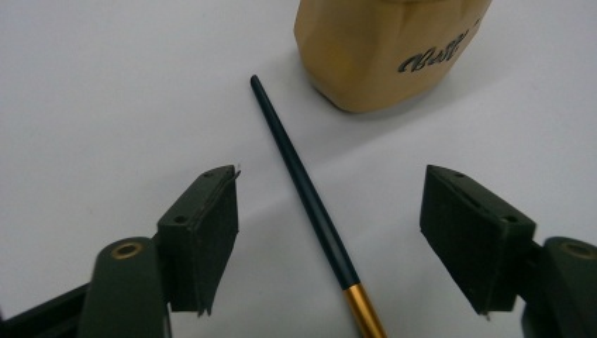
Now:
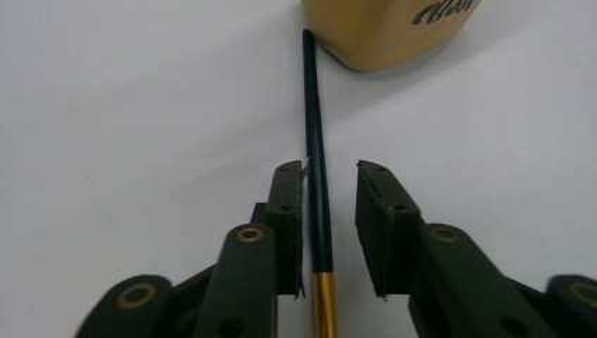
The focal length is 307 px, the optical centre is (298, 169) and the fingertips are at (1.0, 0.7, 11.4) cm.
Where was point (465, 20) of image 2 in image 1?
[448, 69]
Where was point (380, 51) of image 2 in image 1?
[369, 95]
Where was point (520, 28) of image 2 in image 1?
[500, 77]
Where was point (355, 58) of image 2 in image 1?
[347, 100]
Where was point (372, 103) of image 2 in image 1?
[362, 143]
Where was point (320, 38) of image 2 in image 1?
[314, 81]
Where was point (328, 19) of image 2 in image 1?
[322, 64]
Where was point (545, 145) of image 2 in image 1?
[530, 185]
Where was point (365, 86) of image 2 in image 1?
[355, 127]
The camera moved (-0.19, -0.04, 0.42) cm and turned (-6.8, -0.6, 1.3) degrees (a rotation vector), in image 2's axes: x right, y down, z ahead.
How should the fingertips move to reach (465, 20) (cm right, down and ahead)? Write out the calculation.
Match in image 1: (448, 69)
Lens distortion: small
Corrected for the turn = (448, 69) rotated by (6.8, 0.6, -1.3) degrees = (457, 23)
Disparity in x = 457 - 465 = -8 px, too small to triangulate
Estimated depth ~ 13.0 cm
Right of the camera = (x - centre x) * depth / focal length = (465 - 298) * 13.0 / 307 = 7.1 cm
Down from the camera = (y - centre y) * depth / focal length = (20 - 169) * 13.0 / 307 = -6.3 cm
Offset = (right, down, depth) - fingertips = (7.1, -6.3, 13.0) - (1.0, 0.7, 11.4) = (6.1, -7.0, 1.6) cm
Between the fingers? no
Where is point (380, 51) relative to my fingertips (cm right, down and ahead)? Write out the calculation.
Match in image 1: (369, 95)
Lens distortion: small
Corrected for the turn = (369, 95) rotated by (6.8, 0.6, -1.3) degrees = (373, 53)
Disparity in x = 373 - 380 = -7 px, too small to triangulate
Estimated depth ~ 12.3 cm
Right of the camera = (x - centre x) * depth / focal length = (380 - 298) * 12.3 / 307 = 3.3 cm
Down from the camera = (y - centre y) * depth / focal length = (51 - 169) * 12.3 / 307 = -4.7 cm
Offset = (right, down, depth) - fingertips = (3.3, -4.7, 12.3) - (1.0, 0.7, 11.4) = (2.3, -5.4, 0.9) cm
Between the fingers? no
